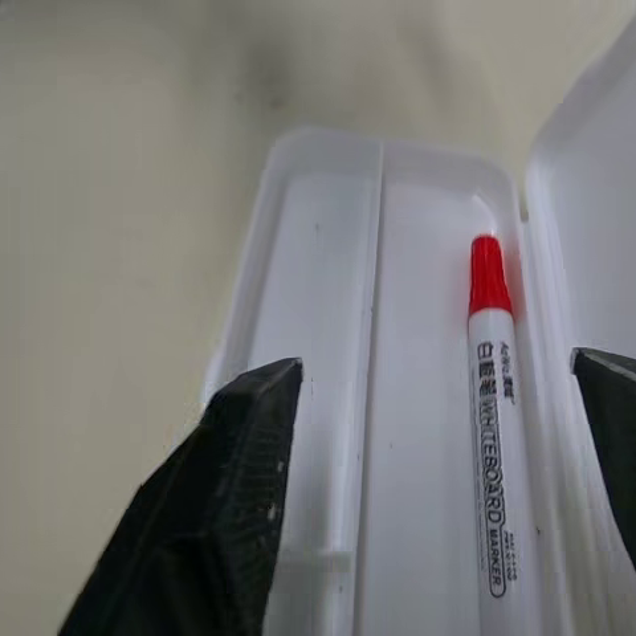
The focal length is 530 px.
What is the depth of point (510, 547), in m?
0.13
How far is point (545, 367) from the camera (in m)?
0.15
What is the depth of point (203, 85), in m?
0.21
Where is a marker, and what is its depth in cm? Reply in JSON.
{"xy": [504, 502], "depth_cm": 13.4}
